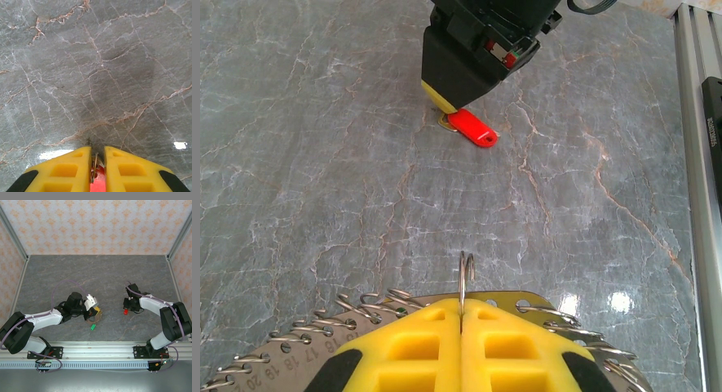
Distance from the table at x=322, y=180 to the red key at x=474, y=131 in meters? ~0.123 m.
Distance from the surface at x=422, y=163 to the numbered plate at x=257, y=371 in meters? ~0.164 m.
Distance from the surface at x=404, y=115 to the surface at x=565, y=140 in meters? ~0.143 m.
Distance from the surface at x=391, y=275 to the surface at x=338, y=192 in meters? ~0.069 m.
Distance from the surface at x=330, y=249 to the surface at x=636, y=117 in meters? ~0.311 m.
the depth at the numbered plate at x=257, y=371 in meters? ~0.117 m.
Estimate the distance from the camera to the surface at x=422, y=163. Use meters. ~0.246 m.
Quick one: depth of the red key at x=474, y=131 in meters? ~0.264 m.
